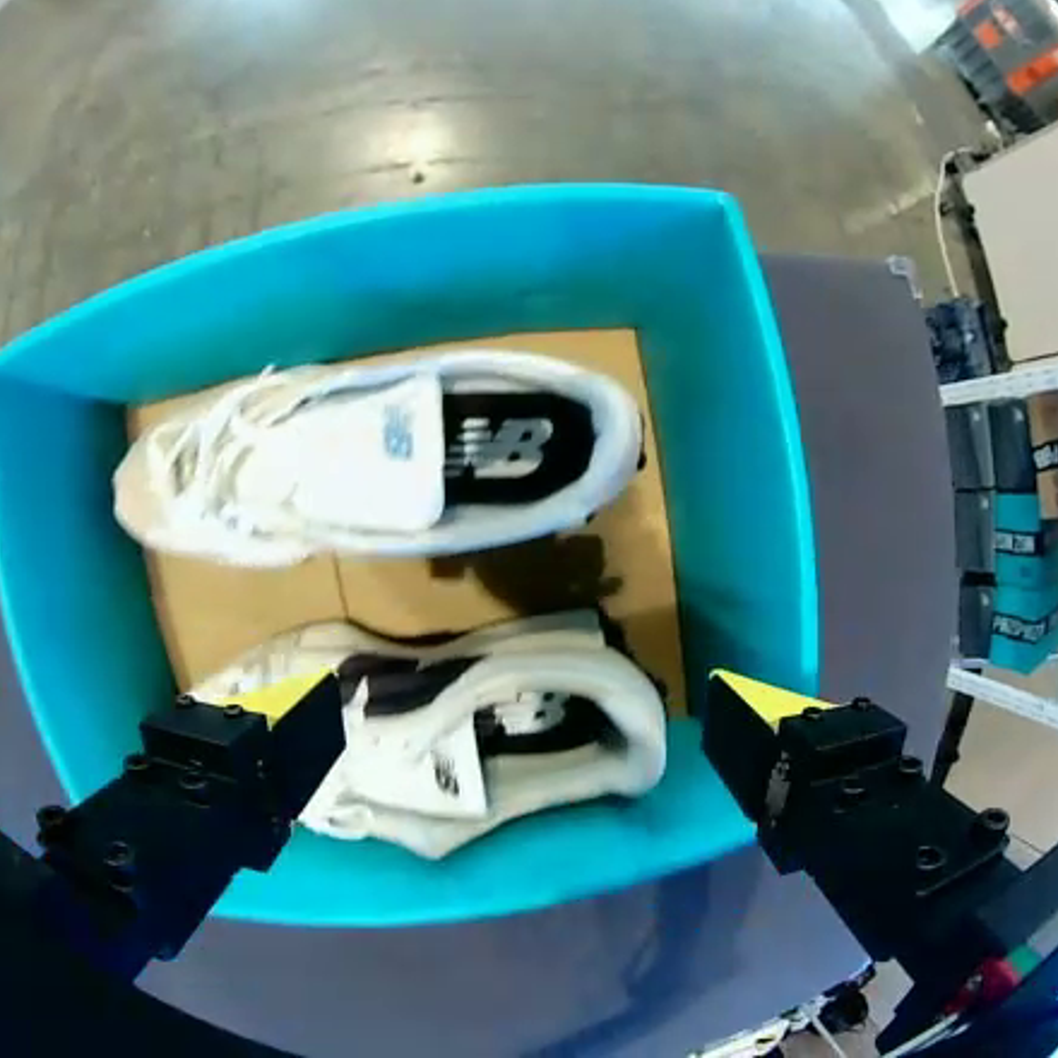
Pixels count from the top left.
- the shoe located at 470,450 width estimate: 73 mm
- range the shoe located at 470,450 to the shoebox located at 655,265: 130 mm
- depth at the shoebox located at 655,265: 227 mm
